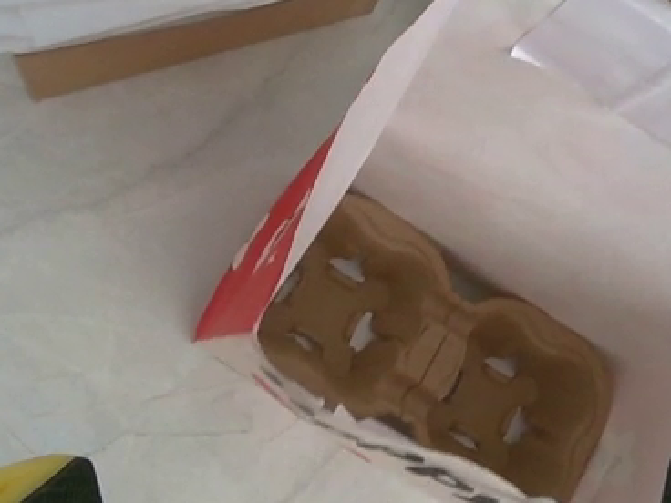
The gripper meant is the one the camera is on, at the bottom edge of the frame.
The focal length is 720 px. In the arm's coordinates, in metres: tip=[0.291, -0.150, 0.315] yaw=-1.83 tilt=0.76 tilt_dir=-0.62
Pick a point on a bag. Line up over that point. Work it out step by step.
Bag: pixel (595, 144)
Where the gripper would land: (192, 422)
Error right in the picture: about 0.113 m
Error up in the picture: about 0.095 m
Picture right, in the arm's axes = (cos(yaw), sin(yaw)) = (cos(-1.83), sin(-1.83)) = (-0.256, -0.967)
Picture up, in the arm's axes = (-sin(yaw), cos(yaw)) = (0.967, -0.256)
Move = error right * picture right + error up * picture up = 0.113 * (-0.256, -0.967) + 0.095 * (0.967, -0.256) = (0.063, -0.134) m
Target = tip + move = (0.291, -0.150) + (0.063, -0.134) = (0.354, -0.284) m
Length of the move = sqrt(0.063^2 + (-0.134)^2) = 0.148 m
Lined up before moving (within 0.02 m)? 0.148 >= 0.02, so no
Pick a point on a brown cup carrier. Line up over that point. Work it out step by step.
Brown cup carrier: pixel (489, 381)
Where the gripper would land: (192, 422)
Error right in the picture: about 0.164 m
Error up in the picture: about 0.021 m
Picture right, in the arm's axes = (cos(yaw), sin(yaw)) = (cos(-1.83), sin(-1.83)) = (-0.256, -0.967)
Picture up, in the arm's axes = (-sin(yaw), cos(yaw)) = (0.967, -0.256)
Move = error right * picture right + error up * picture up = 0.164 * (-0.256, -0.967) + 0.021 * (0.967, -0.256) = (-0.022, -0.164) m
Target = tip + move = (0.291, -0.150) + (-0.022, -0.164) = (0.269, -0.314) m
Length of the move = sqrt((-0.022)^2 + (-0.164)^2) = 0.165 m
Lined up before moving (within 0.02 m)? 0.165 >= 0.02, so no
